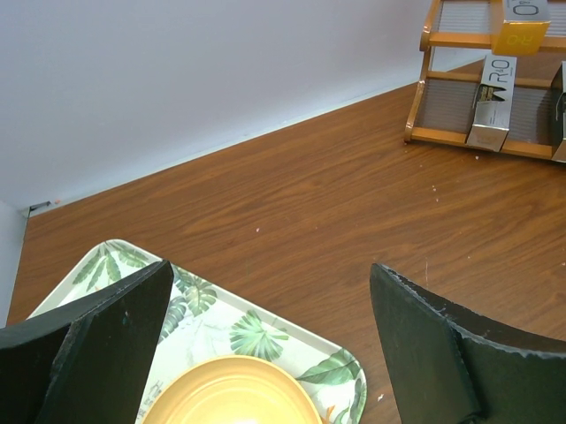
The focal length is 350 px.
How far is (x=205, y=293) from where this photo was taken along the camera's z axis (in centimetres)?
46.1

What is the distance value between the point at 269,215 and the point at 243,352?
205mm

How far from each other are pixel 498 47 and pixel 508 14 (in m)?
0.03

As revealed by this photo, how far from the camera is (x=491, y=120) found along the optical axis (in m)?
0.49

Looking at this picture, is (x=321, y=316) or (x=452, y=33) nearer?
(x=321, y=316)

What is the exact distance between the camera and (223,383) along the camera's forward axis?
1.236 feet

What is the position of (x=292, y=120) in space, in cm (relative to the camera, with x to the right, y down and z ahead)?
(0.7, -18.2, 66.5)

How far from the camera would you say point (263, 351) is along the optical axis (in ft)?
1.32

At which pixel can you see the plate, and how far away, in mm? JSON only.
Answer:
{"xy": [230, 393], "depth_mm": 373}

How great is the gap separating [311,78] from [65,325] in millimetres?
633

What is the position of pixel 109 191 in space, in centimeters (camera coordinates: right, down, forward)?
(-32.9, -4.3, 62.8)

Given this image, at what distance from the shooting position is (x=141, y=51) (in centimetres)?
51.6

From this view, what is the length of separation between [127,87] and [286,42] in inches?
10.57

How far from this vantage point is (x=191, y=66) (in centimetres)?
55.6

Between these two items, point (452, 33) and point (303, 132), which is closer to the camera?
point (452, 33)

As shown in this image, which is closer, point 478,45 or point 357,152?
point 478,45

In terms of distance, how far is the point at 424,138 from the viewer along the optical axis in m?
0.55

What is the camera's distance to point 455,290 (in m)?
0.42
